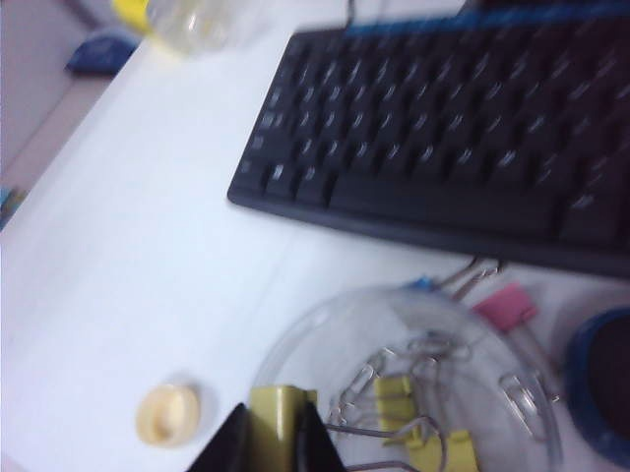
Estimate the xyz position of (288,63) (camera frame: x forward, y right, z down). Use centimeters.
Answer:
(31.5, -2.2, -12.0)

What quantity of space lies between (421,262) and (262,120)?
0.487 ft

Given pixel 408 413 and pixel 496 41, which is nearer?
pixel 408 413

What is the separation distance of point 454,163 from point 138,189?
0.260 meters

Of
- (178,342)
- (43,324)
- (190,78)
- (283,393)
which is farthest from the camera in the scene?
(190,78)

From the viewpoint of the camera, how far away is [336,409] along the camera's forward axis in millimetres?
212

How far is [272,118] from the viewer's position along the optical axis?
0.299 meters

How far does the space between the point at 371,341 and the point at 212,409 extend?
0.094m

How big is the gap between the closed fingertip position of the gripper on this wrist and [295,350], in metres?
0.143

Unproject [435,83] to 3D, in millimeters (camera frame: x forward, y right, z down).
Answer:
(249, 64, -84)

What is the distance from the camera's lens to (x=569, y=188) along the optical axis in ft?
0.635

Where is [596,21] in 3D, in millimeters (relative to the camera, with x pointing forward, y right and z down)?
(220, 136, -105)

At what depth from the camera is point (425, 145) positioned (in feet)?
0.774

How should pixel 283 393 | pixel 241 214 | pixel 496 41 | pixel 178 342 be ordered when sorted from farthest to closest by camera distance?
pixel 241 214 > pixel 178 342 > pixel 496 41 > pixel 283 393

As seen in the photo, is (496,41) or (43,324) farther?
(43,324)

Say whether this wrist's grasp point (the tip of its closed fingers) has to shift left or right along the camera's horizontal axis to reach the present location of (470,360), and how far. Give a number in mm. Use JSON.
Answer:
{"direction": "right", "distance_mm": 74}

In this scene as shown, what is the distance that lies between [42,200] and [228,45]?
0.228 meters

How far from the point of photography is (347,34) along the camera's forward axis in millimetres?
299

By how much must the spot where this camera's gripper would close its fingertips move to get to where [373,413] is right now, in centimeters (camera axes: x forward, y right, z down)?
(10.7, 3.3, 4.4)

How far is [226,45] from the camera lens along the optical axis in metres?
0.428

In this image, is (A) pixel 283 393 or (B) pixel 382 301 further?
(B) pixel 382 301

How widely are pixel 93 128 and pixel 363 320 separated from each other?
14.51 inches

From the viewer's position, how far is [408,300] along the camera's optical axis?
224mm

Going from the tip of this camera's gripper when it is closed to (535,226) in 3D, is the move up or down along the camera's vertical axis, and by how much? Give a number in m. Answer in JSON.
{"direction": "up", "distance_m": 0.041}

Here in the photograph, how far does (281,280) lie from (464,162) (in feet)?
0.397

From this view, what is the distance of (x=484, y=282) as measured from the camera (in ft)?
0.696

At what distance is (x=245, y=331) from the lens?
0.840ft
